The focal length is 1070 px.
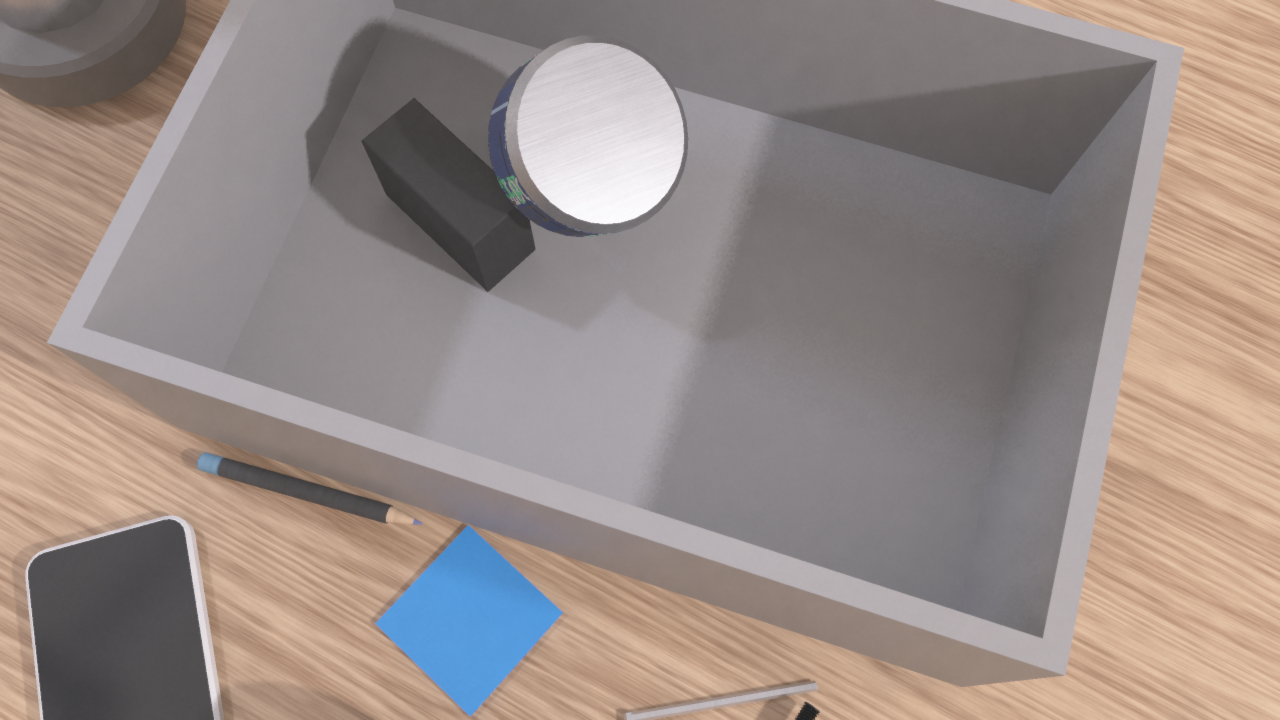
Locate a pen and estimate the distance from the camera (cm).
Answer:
(302, 489), 49.1 cm

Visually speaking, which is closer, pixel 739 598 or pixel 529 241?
pixel 739 598

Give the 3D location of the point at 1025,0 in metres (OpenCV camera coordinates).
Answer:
(0.212, -0.198, 0.590)

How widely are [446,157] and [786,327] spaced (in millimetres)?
181

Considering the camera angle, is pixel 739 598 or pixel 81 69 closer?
pixel 739 598

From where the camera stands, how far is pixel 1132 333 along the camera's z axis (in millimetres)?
528

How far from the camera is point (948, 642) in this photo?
37.3 cm

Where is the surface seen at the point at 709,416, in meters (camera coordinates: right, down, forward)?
(0.033, 0.027, 0.509)

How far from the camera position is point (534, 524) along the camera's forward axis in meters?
0.428

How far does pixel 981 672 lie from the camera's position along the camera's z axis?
41.4 centimetres

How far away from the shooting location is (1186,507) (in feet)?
1.641

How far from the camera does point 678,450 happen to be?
504 millimetres

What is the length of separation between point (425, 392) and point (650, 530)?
0.588 feet

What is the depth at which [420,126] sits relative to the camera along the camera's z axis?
0.496 m

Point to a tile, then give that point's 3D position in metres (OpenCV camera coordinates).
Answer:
(469, 619), at (-0.076, 0.116, 0.479)

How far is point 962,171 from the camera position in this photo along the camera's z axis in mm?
552

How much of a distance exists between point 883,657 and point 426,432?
23.1cm

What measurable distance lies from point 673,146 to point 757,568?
0.198 meters

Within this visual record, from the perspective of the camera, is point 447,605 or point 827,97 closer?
point 447,605
